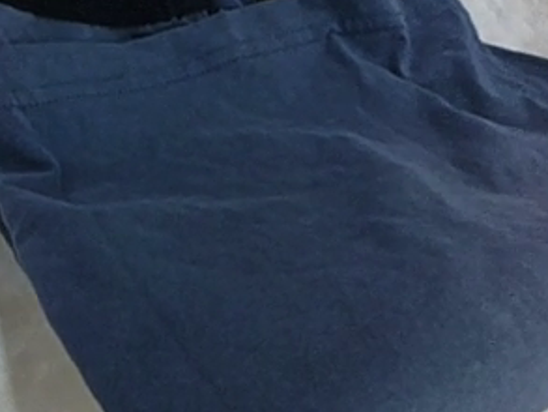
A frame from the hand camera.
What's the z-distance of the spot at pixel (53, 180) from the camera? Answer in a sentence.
The spot at pixel (53, 180) is at a depth of 202 mm.
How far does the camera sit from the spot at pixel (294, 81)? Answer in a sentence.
The depth at the spot at pixel (294, 81) is 259 mm.
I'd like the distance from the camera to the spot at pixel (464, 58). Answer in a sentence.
The estimated depth of the spot at pixel (464, 58) from the camera is 303 mm.
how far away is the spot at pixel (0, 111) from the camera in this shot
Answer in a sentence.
The depth at the spot at pixel (0, 111) is 204 mm.
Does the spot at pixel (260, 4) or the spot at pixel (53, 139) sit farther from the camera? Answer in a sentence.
Between the spot at pixel (260, 4) and the spot at pixel (53, 139), the object deeper in the scene is the spot at pixel (260, 4).
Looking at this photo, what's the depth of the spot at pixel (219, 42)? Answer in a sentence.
Measured from the camera, the spot at pixel (219, 42) is 255 mm away.
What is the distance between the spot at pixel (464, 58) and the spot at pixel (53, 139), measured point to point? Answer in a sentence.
The spot at pixel (464, 58) and the spot at pixel (53, 139) sit about 201 mm from each other.
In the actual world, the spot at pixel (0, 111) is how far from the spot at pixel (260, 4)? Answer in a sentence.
The distance of the spot at pixel (0, 111) from the spot at pixel (260, 4) is about 122 mm.
